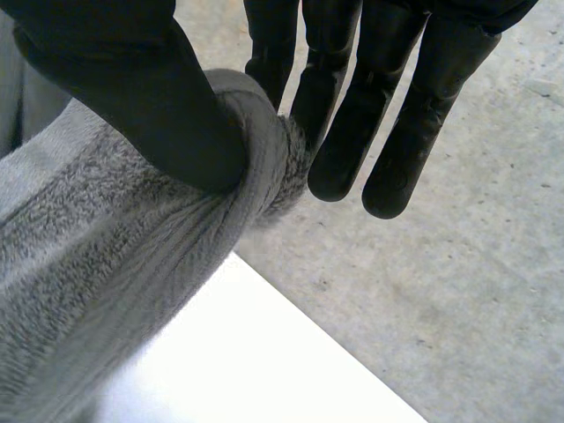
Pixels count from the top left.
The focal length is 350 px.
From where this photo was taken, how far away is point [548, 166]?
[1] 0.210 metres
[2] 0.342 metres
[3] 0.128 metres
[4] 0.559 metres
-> 4
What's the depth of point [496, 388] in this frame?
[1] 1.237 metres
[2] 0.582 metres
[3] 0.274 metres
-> 2
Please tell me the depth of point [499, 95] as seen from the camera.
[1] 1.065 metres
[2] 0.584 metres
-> 2
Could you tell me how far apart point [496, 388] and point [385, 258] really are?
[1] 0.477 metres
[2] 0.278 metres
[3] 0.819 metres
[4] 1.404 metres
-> 2
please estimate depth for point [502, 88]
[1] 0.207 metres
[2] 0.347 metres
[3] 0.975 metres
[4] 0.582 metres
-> 4
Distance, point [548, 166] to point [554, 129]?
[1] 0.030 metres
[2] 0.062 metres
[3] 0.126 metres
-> 2
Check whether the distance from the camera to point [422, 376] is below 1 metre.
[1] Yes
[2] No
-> 1
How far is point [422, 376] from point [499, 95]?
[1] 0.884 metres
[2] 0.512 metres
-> 2
